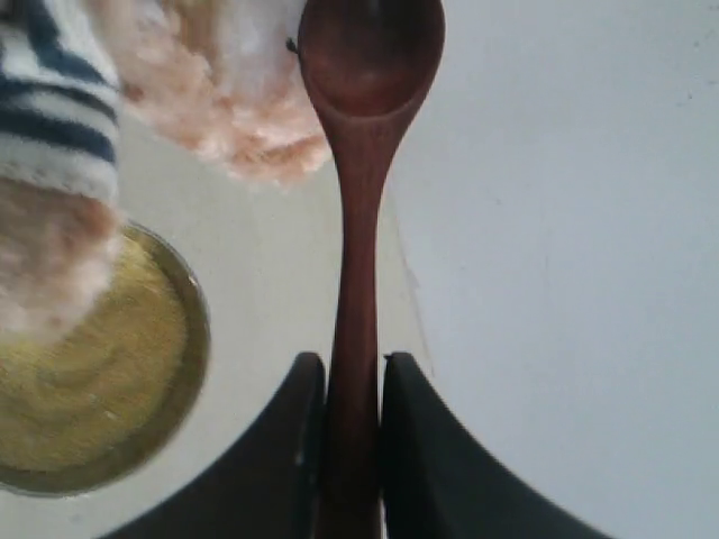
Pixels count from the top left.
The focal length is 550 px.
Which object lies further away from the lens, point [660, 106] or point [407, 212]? point [407, 212]
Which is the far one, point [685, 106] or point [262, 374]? point [262, 374]
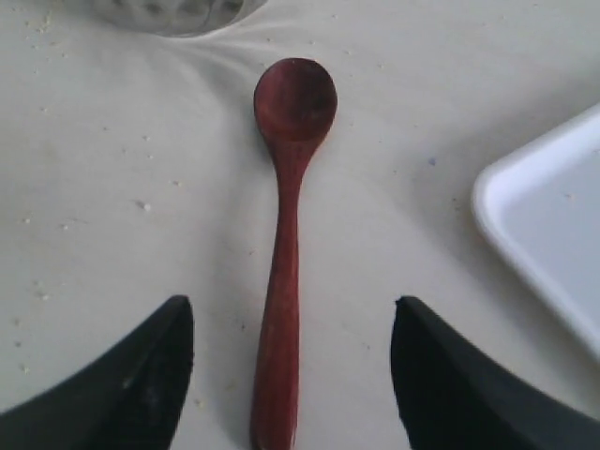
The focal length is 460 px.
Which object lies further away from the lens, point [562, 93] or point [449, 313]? point [562, 93]
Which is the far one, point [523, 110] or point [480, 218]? point [523, 110]
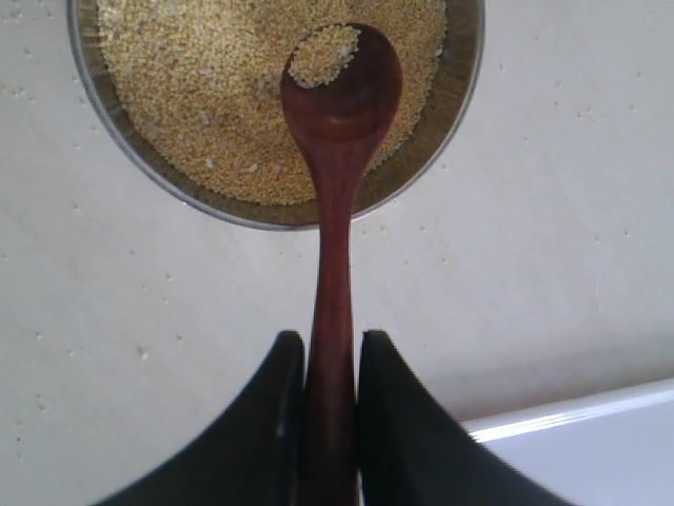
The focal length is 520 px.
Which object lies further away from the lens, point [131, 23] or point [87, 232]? point [87, 232]
